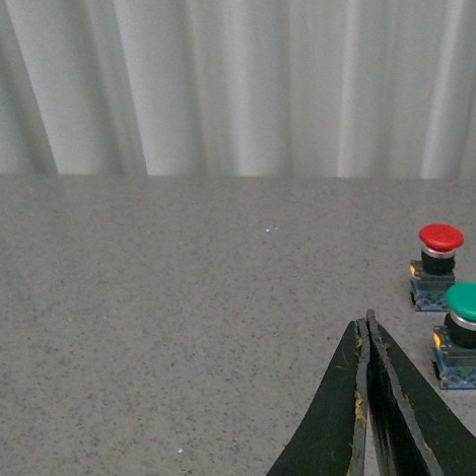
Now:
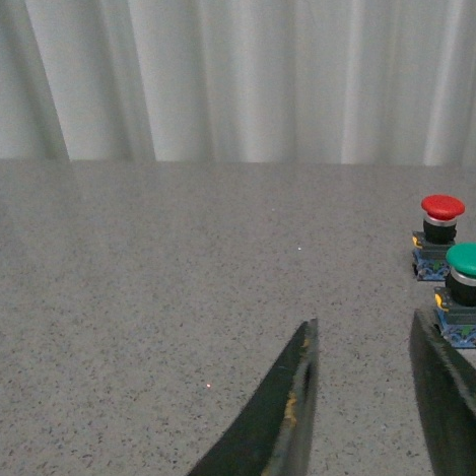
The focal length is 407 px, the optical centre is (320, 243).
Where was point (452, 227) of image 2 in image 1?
[450, 259]
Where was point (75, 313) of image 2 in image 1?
[62, 351]
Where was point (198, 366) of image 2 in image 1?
[189, 413]
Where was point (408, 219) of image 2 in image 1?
[405, 240]
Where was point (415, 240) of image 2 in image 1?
[413, 270]
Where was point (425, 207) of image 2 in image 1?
[423, 238]
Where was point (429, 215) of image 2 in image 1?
[428, 247]
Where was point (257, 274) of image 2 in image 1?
[250, 305]
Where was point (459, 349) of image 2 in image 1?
[458, 390]
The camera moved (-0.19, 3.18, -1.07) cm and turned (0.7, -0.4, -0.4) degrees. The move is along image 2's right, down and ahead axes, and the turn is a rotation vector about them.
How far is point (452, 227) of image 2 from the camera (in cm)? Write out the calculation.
In image 1: (450, 259)
Lens distortion: small
Corrected for the turn = (450, 259) rotated by (-0.7, 0.4, 0.4) degrees = (453, 265)
Shift in y = 265 - 227 = 38 px
Pixels from centre = 265 - 243 = 22 px
Depth = (focal length × move down - pixels from centre × move ahead) / shift = (407 × 3.18 - 22 × (-1.07)) / 38 = (1294.26 - (-23.54)) / 38 = 1317.8 / 38 = 34.7 cm
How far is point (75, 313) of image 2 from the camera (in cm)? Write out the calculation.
In image 1: (62, 351)
Lens distortion: small
Corrected for the turn = (62, 351) rotated by (-0.7, 0.4, 0.4) degrees = (64, 354)
Shift in y = 354 - 313 = 41 px
Pixels from centre = 354 - 243 = 111 px
Depth = (focal length × move down - pixels from centre × move ahead) / shift = (407 × 3.18 - 111 × (-1.07)) / 41 = (1294.26 - (-118.77)) / 41 = 1413.03 / 41 = 34.5 cm
